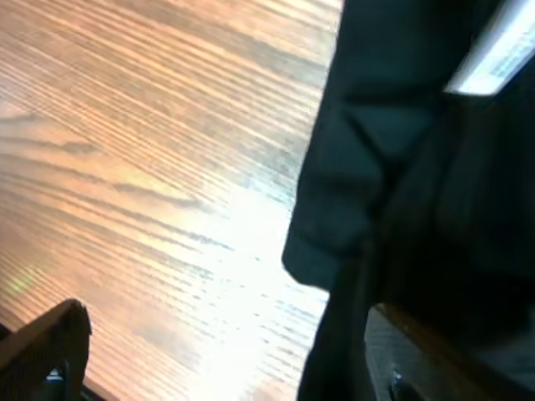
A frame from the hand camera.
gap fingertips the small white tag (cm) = 13.3
